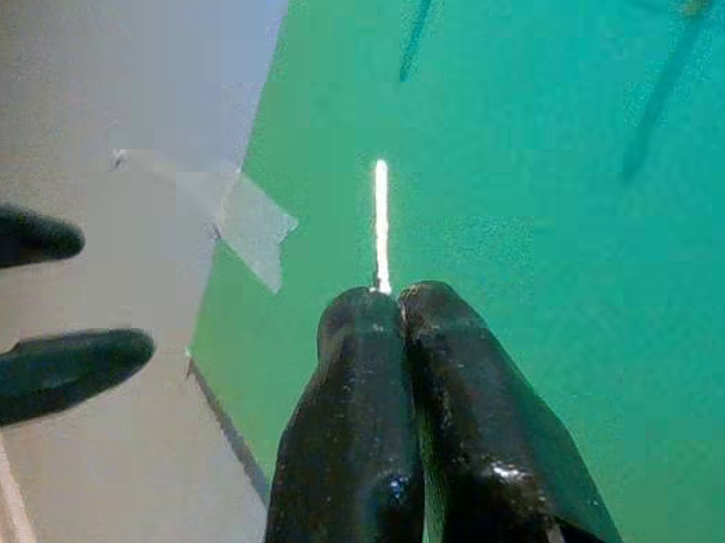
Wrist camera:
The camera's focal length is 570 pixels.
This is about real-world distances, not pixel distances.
The vector from the point at (x=562, y=74) to the point at (x=570, y=83) has a length of 4 mm.
From the viewpoint of this photo, the point at (x=21, y=352) is 169 mm away.
The z-distance from the camera to the point at (x=73, y=232) is 246 mm.
In terms of distance to the camera, between the point at (x=657, y=166) and the point at (x=492, y=9) the larger belongs to the point at (x=492, y=9).
The point at (x=570, y=83) has a depth from the camera of 169 mm.
Along the camera's viewing axis, the point at (x=654, y=53) is 152 mm out.
The camera is separated from the point at (x=562, y=74) by 171 mm.
The estimated distance from the point at (x=73, y=232) to the point at (x=492, y=9) is 192 mm.
